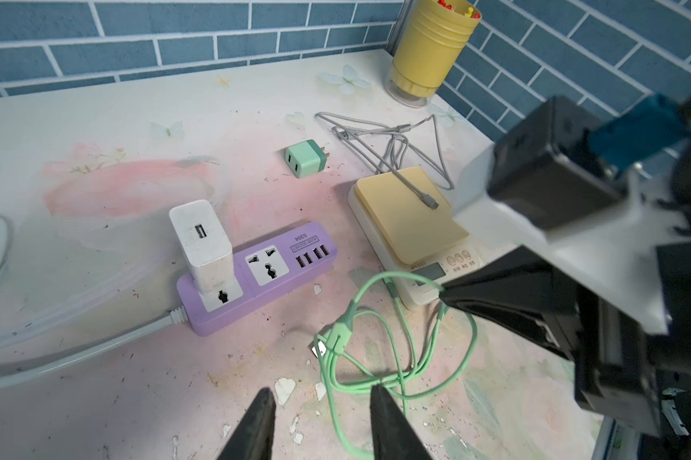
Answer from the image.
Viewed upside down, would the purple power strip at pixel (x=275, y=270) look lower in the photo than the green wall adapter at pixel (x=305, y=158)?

No.

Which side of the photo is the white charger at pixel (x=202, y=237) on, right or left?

Left.

